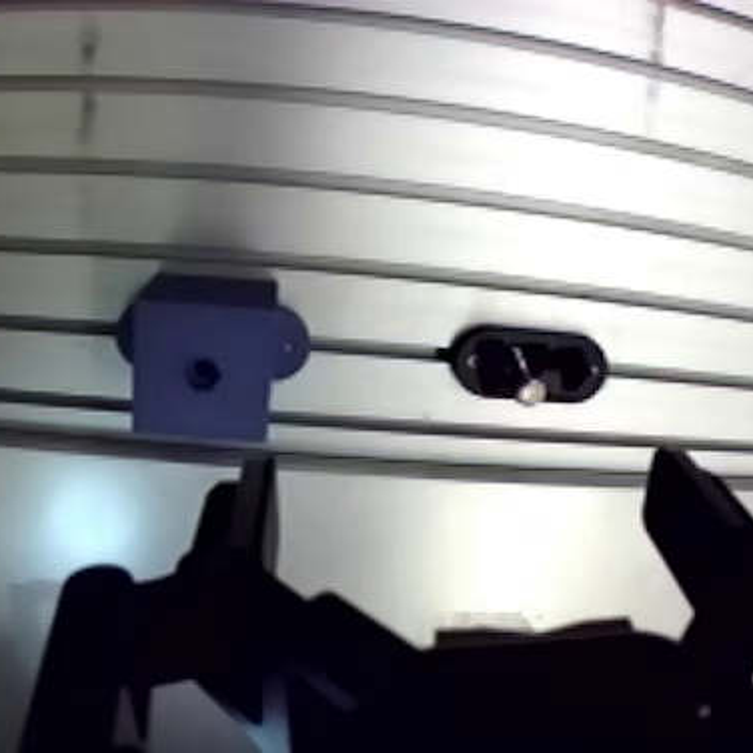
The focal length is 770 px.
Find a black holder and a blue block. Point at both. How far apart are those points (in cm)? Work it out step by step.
Black holder: at (579, 365), depth ~ 45.8 cm
Blue block: at (161, 395), depth ~ 40.6 cm
Gap in the image plane ~ 24.5 cm
Depth gap = 45.8 - 40.6 = 5.2 cm
Total distance = sqrt(gap in the image plane**2 + depth gap**2) = sqrt(24.5**2 + 5.2**2) = 25.0 cm
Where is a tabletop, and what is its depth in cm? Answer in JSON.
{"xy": [487, 159], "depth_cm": 44.2}
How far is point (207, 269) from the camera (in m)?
0.45
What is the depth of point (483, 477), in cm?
50.4
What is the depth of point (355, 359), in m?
0.48
